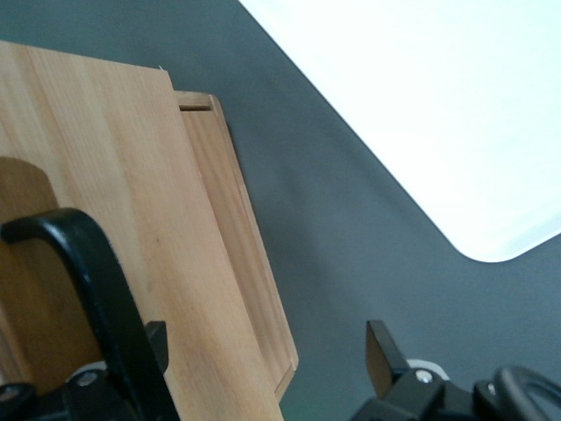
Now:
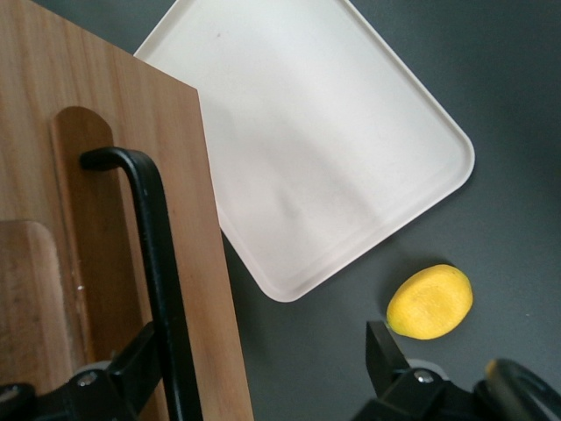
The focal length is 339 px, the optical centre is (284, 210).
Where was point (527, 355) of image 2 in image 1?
out of view
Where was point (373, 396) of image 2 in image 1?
on the gripper
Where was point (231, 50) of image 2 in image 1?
out of view
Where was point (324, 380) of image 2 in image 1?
[540, 351]
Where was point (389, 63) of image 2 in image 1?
out of view
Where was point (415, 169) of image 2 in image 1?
out of view
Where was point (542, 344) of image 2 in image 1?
out of view
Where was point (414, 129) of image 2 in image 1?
out of view
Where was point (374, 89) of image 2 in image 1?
out of view
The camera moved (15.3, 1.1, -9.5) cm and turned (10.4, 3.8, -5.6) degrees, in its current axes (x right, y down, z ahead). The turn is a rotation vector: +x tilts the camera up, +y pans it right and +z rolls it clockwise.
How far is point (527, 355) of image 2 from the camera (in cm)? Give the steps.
In image 1: out of view, so can't triangulate
Depth: about 31.3 cm
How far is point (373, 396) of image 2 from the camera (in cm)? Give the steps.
In image 1: it moves with the camera, so can't triangulate
Depth: about 36.7 cm
